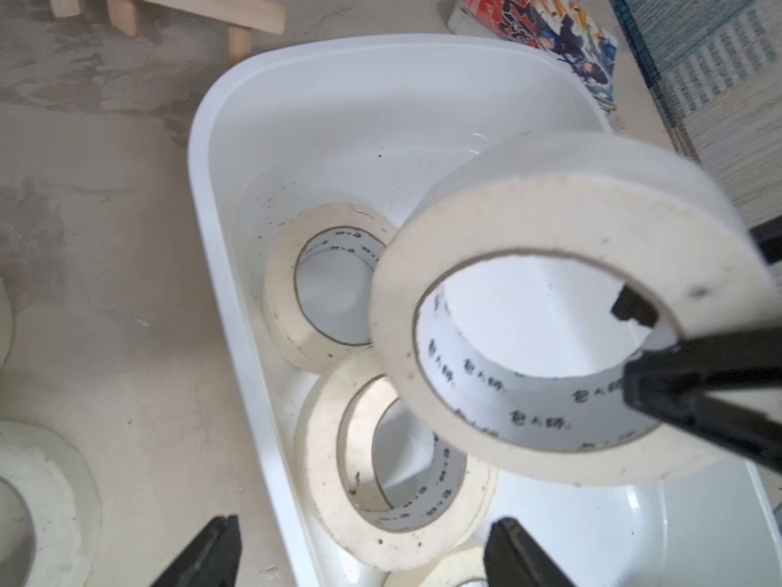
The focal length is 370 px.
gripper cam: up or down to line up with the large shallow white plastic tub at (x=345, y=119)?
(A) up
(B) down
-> A
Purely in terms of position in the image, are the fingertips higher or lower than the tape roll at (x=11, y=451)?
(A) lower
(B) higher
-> A
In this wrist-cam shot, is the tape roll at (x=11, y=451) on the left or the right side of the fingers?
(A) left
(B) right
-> A
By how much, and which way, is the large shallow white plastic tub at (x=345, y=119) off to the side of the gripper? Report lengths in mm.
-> Left 17 millimetres.
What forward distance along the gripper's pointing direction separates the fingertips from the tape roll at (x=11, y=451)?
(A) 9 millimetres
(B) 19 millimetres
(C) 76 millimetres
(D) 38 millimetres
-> C
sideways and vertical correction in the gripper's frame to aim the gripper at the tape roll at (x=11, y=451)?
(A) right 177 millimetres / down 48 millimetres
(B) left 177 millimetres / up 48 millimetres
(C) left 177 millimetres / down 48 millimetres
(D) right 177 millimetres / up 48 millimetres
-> C
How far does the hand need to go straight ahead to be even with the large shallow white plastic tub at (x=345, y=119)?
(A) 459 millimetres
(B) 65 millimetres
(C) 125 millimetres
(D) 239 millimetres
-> D
